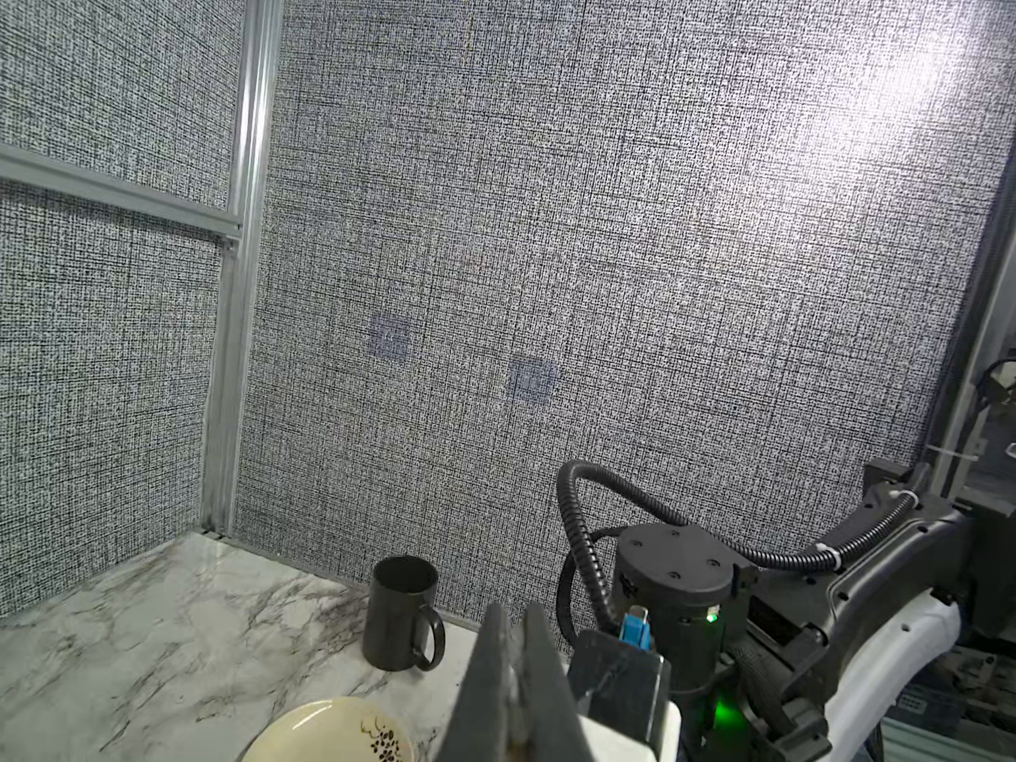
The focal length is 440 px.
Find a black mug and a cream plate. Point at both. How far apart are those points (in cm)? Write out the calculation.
Black mug: at (404, 617), depth ≈ 51.4 cm
Cream plate: at (334, 730), depth ≈ 42.8 cm
Difference in the image plane ≈ 7.6 cm
Depth difference = 51.4 − 42.8 = 8.6 cm
Distance = √(difference in the image plane² + depth difference²) = √(7.6² + 8.6²) = 11.5 cm
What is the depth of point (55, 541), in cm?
54.2
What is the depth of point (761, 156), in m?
0.56
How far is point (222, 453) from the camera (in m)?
0.74
